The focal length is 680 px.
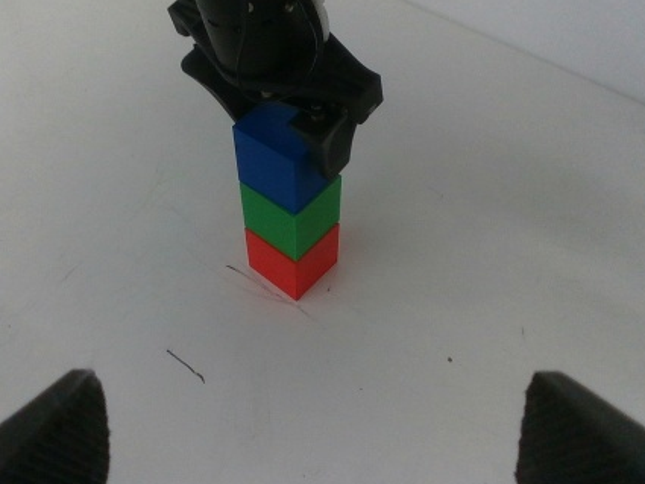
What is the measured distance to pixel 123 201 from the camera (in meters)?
0.583

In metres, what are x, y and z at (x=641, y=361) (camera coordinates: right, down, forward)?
(0.222, 0.084, 0.502)

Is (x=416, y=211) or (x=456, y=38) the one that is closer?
(x=416, y=211)

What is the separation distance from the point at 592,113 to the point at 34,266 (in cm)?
51.5

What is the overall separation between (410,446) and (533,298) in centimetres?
15.5

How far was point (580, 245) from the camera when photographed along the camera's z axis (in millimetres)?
563

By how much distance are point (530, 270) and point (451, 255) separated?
60 millimetres

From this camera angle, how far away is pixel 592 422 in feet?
0.323

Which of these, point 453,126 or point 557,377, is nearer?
point 557,377

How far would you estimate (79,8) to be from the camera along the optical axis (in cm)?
75.4

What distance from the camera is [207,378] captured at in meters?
0.484

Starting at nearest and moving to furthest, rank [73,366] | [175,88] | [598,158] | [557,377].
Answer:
[557,377]
[73,366]
[598,158]
[175,88]

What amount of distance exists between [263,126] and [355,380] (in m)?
0.193

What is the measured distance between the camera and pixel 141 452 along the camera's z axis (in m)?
0.451

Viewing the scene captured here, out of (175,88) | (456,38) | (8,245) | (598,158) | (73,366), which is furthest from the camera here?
(456,38)

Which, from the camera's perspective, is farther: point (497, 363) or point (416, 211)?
point (416, 211)

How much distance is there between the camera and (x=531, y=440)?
11.5 cm

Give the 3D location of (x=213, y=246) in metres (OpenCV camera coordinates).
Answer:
(-0.089, 0.004, 0.555)

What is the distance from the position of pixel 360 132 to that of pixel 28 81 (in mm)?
342

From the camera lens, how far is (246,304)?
523 mm

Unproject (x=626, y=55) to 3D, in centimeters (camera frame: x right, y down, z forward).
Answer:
(27.5, -17.0, 64.9)

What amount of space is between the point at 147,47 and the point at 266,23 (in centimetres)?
43.3

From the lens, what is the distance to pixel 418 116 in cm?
65.3
